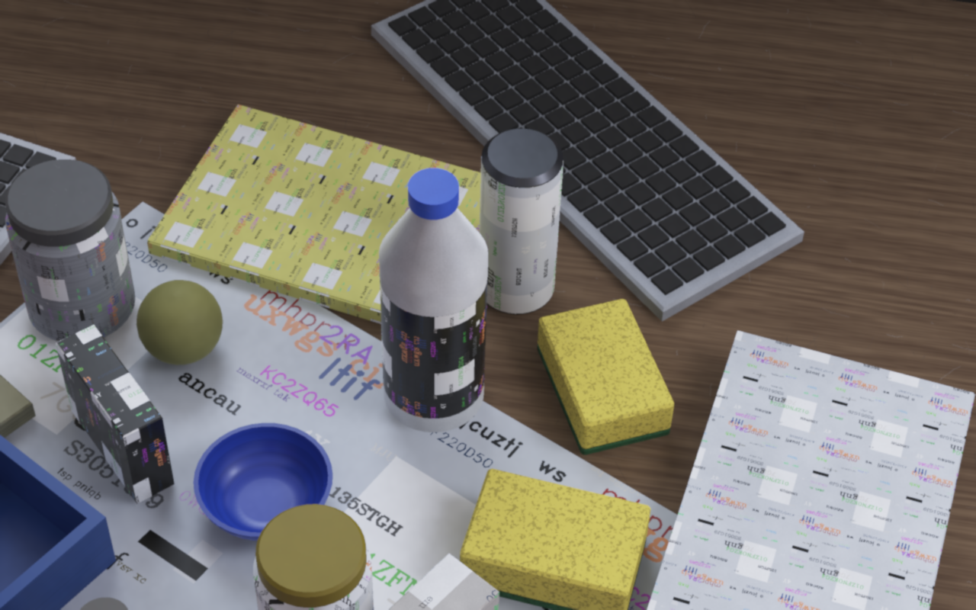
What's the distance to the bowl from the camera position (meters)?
Around 1.22 metres.
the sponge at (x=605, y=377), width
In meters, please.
The sponge at (x=605, y=377): about 0.07 metres.
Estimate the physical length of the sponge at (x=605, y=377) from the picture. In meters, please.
Best guess, 0.10 metres.
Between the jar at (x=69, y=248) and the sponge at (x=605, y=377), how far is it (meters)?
It's about 0.35 metres.
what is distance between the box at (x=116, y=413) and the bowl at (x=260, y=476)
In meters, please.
Looks like 0.11 metres.
